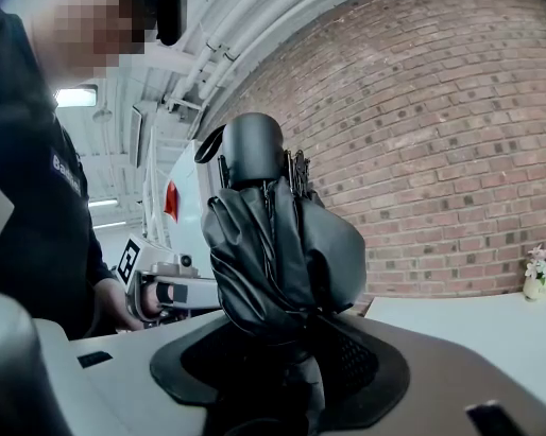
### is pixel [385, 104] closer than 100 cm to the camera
Yes

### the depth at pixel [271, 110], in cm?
102.1

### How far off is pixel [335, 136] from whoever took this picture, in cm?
75.1

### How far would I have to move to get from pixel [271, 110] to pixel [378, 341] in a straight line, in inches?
49.7

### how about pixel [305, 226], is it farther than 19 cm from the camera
No

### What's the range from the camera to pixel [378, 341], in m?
0.051

